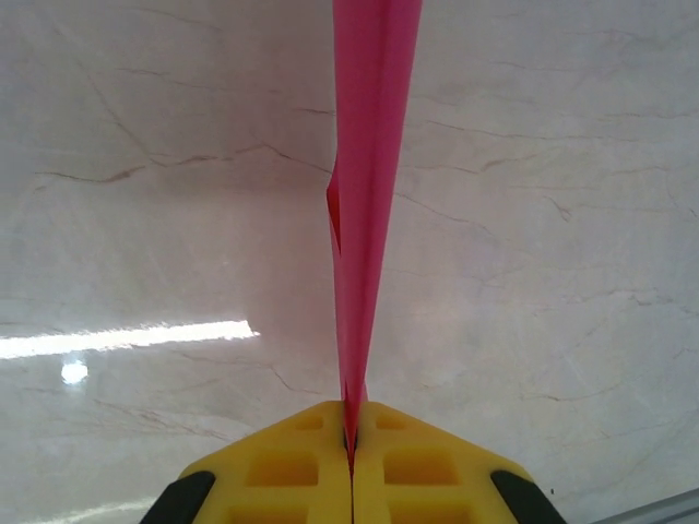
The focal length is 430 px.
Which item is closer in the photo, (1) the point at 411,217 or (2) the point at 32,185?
(2) the point at 32,185

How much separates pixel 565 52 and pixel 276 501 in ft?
0.637

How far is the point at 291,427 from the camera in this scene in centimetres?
7.7

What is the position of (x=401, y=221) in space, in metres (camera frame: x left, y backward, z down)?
(-0.023, -0.173, -0.017)

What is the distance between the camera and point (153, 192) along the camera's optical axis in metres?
0.139

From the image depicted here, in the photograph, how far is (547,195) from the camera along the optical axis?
0.640 feet

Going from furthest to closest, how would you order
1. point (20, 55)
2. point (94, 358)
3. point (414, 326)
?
1. point (414, 326)
2. point (94, 358)
3. point (20, 55)

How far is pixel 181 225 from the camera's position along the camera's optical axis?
14.5 centimetres

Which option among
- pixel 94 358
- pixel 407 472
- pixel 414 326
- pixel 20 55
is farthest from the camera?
pixel 414 326

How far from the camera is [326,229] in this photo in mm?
164

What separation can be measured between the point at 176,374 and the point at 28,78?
106 millimetres

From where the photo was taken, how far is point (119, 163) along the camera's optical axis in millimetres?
132

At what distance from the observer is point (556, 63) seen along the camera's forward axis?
6.88 inches

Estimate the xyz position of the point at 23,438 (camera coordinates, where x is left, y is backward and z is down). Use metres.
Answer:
(0.113, -0.150, 0.061)

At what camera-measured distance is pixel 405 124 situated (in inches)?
6.33

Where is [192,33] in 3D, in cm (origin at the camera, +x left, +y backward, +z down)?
(4.6, -12.8, -6.9)

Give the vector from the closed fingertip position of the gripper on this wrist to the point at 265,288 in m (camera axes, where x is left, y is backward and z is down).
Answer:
(0.031, -0.070, -0.026)

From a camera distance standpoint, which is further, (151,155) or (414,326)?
(414,326)

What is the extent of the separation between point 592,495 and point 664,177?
0.219m

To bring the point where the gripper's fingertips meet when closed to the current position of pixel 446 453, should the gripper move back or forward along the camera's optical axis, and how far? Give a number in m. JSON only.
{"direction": "back", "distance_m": 0.025}

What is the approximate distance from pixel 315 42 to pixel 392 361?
5.26 inches

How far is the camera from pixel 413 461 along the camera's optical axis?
7.0cm

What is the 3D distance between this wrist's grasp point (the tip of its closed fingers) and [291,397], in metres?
0.096

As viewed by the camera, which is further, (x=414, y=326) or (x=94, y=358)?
(x=414, y=326)

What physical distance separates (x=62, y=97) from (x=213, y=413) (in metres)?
0.122

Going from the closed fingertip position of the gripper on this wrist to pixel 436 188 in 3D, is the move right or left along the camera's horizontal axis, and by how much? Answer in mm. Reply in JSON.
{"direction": "right", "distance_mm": 36}

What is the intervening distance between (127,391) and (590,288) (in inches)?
8.79
